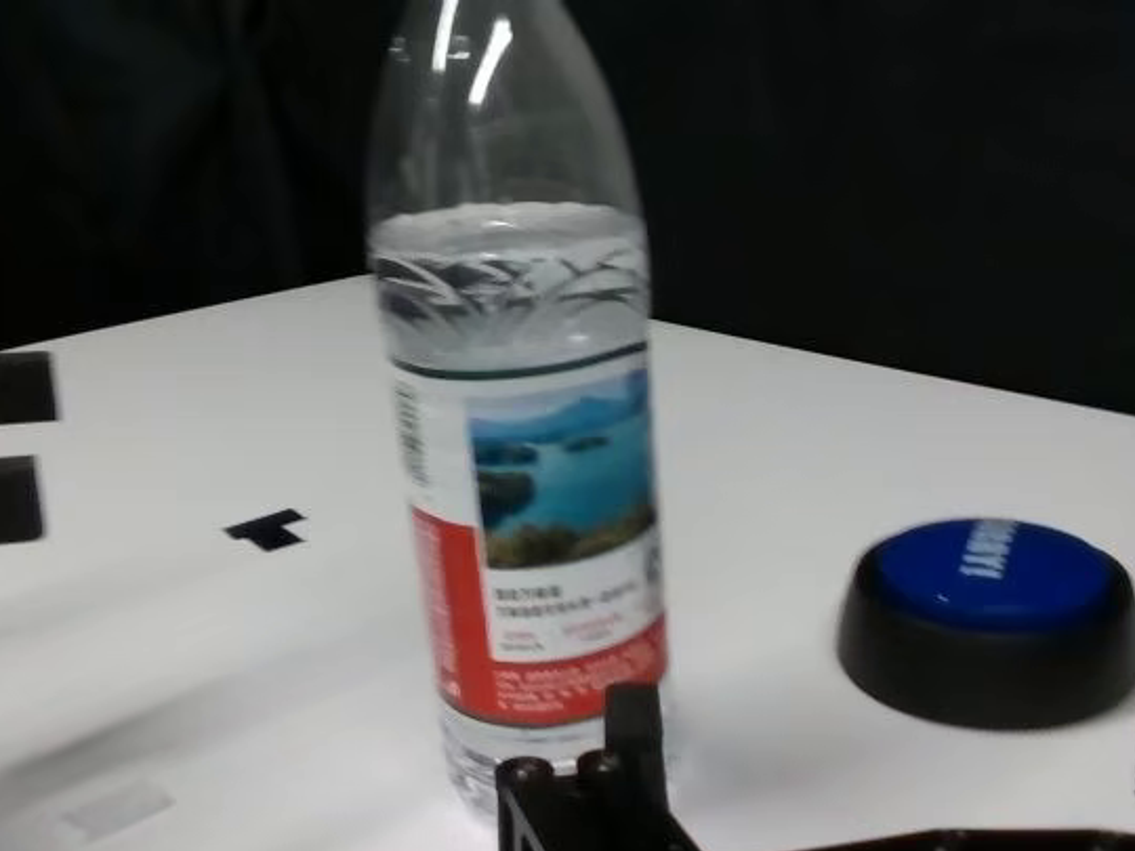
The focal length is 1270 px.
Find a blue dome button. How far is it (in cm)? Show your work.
Location: (970, 572)
Opposite edges: (881, 575), (1110, 575)
Span in pixels = 1110 - 881 = 229 px
Actual span: about 6.4 cm
Depth = focal length * actual span / span in pixels = 1270 * 6.4 / 229 = 35.5 cm
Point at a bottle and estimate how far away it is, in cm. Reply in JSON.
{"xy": [507, 232], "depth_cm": 26.2}
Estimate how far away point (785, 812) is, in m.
0.329
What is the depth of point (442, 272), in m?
0.263
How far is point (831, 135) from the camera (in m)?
0.637
